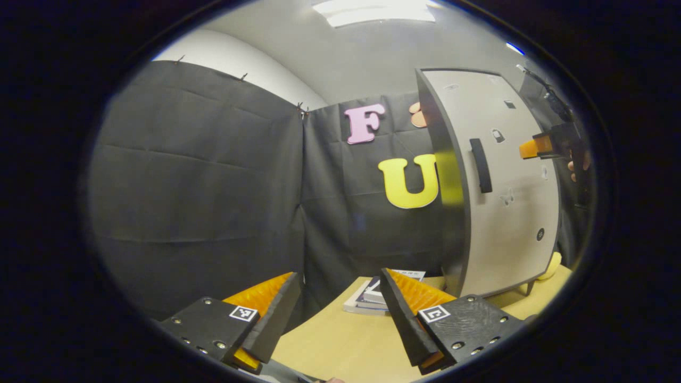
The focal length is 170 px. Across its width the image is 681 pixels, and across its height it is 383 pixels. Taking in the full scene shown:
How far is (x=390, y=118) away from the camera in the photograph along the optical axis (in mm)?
1057

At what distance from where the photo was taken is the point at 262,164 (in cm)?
93.5

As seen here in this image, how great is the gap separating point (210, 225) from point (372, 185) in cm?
91.5

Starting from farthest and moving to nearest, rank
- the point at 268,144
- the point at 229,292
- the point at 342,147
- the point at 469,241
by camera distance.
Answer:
the point at 342,147, the point at 268,144, the point at 229,292, the point at 469,241

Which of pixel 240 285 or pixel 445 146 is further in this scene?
pixel 240 285

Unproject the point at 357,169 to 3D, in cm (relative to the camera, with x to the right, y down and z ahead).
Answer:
(11.9, -16.6, 107.6)

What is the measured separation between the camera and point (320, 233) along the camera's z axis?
1.09 meters

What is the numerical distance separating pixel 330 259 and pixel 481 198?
961 millimetres

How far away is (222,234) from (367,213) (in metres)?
0.80

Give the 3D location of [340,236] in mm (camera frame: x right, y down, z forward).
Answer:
(13, 317, 1052)

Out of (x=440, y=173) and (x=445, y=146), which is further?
(x=440, y=173)

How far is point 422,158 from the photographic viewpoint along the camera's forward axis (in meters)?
0.90

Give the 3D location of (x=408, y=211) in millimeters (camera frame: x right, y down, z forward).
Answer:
(397, 121, 906)

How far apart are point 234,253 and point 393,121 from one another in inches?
51.54

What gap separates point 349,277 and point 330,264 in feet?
0.56

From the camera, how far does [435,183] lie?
0.84m

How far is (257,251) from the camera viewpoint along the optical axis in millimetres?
765

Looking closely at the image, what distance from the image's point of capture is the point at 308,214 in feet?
3.71

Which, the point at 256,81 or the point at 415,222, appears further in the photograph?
the point at 256,81

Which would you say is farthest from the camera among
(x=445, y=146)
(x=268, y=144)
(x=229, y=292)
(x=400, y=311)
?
(x=268, y=144)

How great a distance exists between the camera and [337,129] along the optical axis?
1.19 meters

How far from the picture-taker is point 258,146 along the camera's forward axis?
3.041 ft

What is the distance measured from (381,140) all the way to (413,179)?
1.189ft
